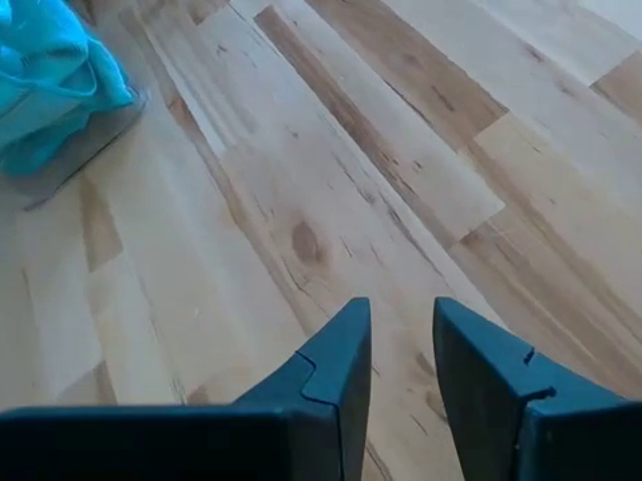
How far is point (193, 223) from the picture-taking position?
32.0 cm

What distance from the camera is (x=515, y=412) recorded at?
59 millimetres

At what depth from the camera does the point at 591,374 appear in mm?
193

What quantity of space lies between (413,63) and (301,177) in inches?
4.49

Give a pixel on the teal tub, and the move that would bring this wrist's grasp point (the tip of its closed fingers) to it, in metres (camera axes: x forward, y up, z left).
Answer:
(23, 80), offset (0.206, 0.127, 0.222)

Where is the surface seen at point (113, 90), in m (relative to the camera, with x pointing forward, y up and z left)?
(0.370, 0.122, 0.167)

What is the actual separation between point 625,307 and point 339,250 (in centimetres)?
15.7

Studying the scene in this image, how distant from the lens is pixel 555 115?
248mm

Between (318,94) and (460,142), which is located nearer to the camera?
(460,142)

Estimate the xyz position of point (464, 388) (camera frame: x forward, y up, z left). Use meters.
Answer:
(0.079, -0.028, -0.027)

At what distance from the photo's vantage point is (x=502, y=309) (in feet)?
0.721

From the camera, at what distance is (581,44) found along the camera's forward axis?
260 millimetres

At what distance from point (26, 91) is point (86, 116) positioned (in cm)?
7.4

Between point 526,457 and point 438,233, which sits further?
point 438,233

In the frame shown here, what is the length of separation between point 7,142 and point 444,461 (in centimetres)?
37.8

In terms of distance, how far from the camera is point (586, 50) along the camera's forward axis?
0.257 m

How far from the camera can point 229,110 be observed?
1.157ft
